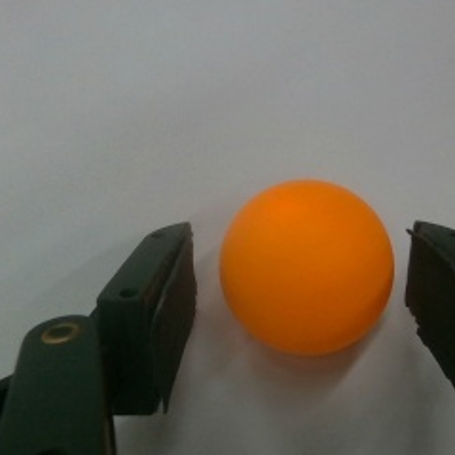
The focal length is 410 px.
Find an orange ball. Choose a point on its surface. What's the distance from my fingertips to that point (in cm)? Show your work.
Where the fingertips would meet: at (299, 251), depth ≈ 11.2 cm
Orange ball: at (306, 266), depth ≈ 7.9 cm
Forward = object depth − fingertip depth = 7.9 − 11.2 = -3.3 cm
Right of the fingertips ≈ -0.2 cm
Down from the fingertips ≈ 0.1 cm
Total distance = √(forward² + right² + down²) = √((-3.3)² + (-0.2)² + 0.1²) = 3.3 cm
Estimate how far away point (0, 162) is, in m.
0.120
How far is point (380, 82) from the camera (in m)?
0.166
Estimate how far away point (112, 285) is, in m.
0.067
